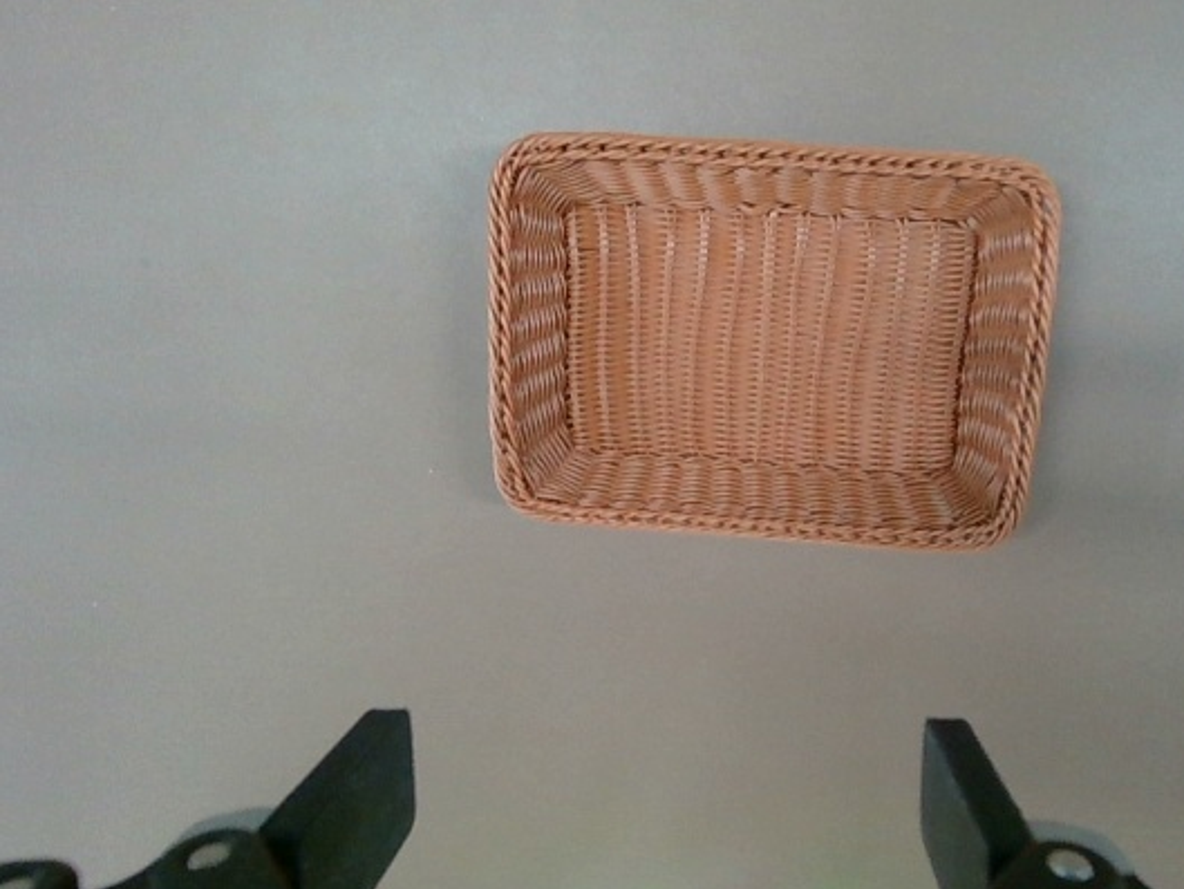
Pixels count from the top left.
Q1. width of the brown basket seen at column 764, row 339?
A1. 243 millimetres

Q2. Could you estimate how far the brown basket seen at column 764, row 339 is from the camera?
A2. 596 millimetres

